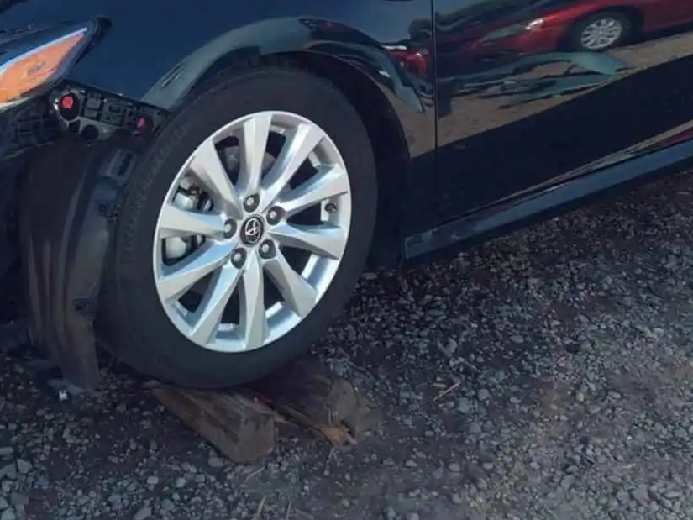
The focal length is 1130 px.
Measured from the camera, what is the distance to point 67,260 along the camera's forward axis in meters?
2.29

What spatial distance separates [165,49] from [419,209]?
2.94 feet

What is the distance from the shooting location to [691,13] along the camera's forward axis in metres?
3.42

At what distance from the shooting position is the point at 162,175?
2376 millimetres

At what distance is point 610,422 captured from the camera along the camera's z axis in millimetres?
2925

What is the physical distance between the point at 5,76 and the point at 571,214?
217 cm

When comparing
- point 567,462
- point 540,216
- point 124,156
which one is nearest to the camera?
point 124,156

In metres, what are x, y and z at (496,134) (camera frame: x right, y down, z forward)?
(0.40, -0.34, 3.02)

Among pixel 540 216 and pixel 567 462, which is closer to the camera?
pixel 567 462

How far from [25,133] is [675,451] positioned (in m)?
1.72

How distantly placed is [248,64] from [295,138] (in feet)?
0.72

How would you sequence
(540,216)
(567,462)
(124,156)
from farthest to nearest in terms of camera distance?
1. (540,216)
2. (567,462)
3. (124,156)

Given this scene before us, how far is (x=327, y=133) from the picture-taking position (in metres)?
2.65

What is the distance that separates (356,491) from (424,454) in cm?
22

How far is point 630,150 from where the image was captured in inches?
137

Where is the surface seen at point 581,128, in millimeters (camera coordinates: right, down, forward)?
(666, -379, 3248)

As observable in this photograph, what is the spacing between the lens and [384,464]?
2.69 m

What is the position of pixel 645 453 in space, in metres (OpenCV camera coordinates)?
(0.71, 0.46, 2.82)

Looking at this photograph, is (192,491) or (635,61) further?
(635,61)

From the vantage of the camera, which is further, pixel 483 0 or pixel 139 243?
pixel 483 0

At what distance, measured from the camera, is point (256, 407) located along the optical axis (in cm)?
262

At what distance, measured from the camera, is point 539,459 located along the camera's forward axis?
2763mm

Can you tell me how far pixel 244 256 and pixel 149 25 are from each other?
587 mm
